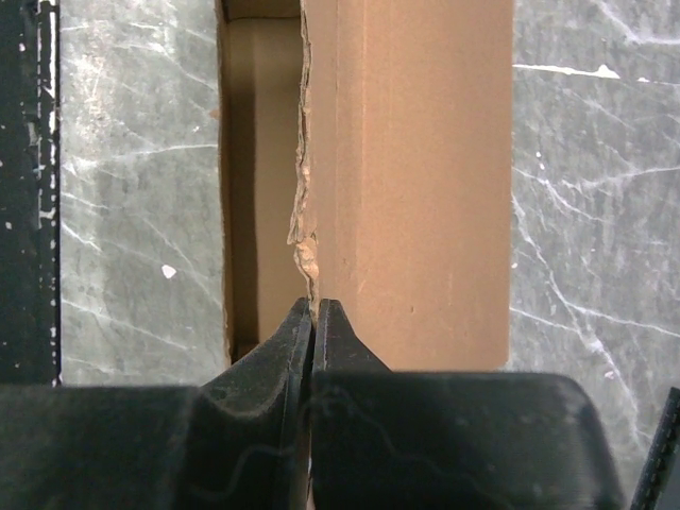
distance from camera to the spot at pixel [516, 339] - 0.391m
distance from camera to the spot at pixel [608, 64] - 0.383m
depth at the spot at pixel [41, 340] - 0.319m
